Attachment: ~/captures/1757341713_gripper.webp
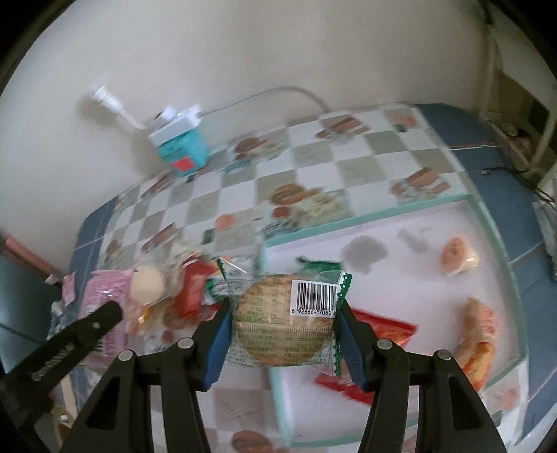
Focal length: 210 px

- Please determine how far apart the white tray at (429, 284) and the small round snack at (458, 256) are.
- 46 mm.
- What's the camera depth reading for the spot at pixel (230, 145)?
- 408 mm.
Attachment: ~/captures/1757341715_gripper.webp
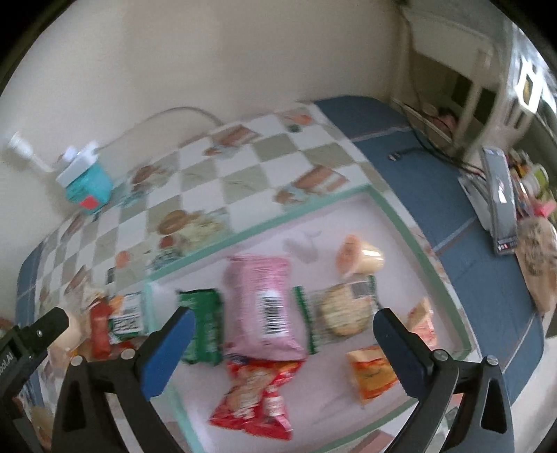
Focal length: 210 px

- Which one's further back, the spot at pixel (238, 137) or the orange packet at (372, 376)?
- The spot at pixel (238, 137).
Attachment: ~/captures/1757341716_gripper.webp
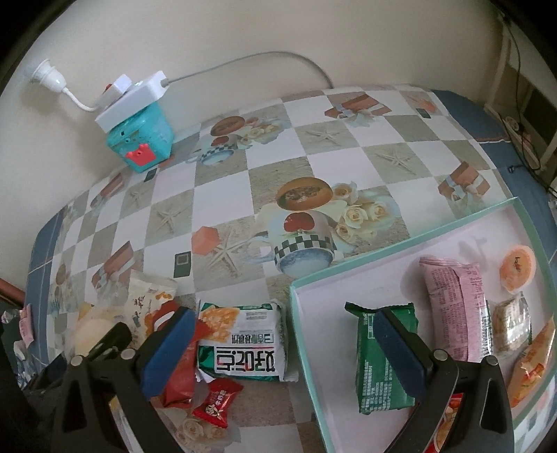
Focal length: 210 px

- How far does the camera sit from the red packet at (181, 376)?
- 116 mm.
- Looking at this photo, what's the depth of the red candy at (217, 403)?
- 119 mm.
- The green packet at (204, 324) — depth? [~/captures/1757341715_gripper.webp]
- 179 mm.
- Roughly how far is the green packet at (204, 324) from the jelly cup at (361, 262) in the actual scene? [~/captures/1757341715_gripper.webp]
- 156 mm.
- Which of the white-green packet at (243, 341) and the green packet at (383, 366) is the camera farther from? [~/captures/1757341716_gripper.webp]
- The white-green packet.
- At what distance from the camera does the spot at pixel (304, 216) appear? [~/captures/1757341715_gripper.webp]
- 238 mm.
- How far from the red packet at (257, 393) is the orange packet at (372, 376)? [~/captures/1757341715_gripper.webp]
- 92 mm.
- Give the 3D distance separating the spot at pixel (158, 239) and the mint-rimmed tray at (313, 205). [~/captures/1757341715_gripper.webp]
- 209 mm.
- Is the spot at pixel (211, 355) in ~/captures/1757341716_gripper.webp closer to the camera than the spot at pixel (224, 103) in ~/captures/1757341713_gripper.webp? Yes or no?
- Yes.
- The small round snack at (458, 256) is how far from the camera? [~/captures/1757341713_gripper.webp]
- 169 mm.
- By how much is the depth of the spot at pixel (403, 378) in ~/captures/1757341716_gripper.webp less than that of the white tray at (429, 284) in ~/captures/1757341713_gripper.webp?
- 127 mm.
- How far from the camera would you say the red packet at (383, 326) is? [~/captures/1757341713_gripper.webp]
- 163 mm.
